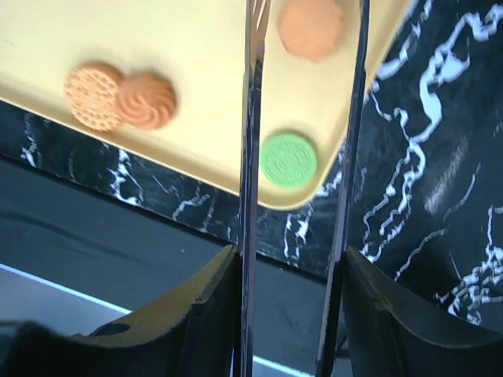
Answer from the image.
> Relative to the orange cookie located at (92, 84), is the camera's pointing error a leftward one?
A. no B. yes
A
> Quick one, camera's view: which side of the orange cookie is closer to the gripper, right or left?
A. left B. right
B
